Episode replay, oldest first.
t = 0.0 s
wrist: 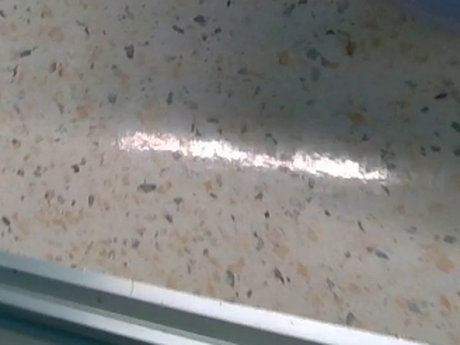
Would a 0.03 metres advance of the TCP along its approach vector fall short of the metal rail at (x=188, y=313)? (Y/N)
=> Y.
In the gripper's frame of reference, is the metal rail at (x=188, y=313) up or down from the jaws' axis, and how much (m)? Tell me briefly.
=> Nudge it 0.053 metres down.
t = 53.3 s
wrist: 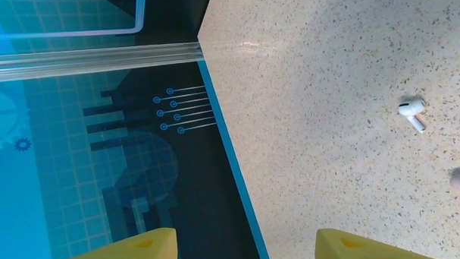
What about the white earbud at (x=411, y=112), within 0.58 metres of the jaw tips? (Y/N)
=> Y.
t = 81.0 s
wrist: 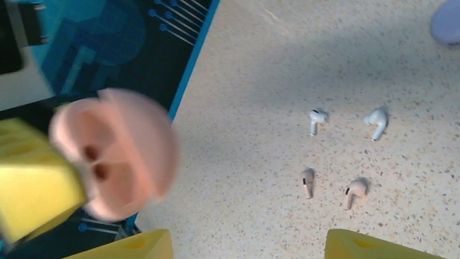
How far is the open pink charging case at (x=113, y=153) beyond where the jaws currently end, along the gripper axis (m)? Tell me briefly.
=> Roughly 0.030 metres ahead of the tips.
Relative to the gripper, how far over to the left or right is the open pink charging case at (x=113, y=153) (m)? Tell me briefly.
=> From here, 0.051 metres to the left.
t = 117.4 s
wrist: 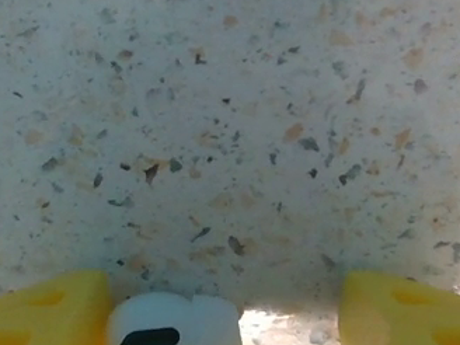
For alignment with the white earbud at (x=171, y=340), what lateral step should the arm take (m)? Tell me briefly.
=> Estimate: 0.008 metres to the left.
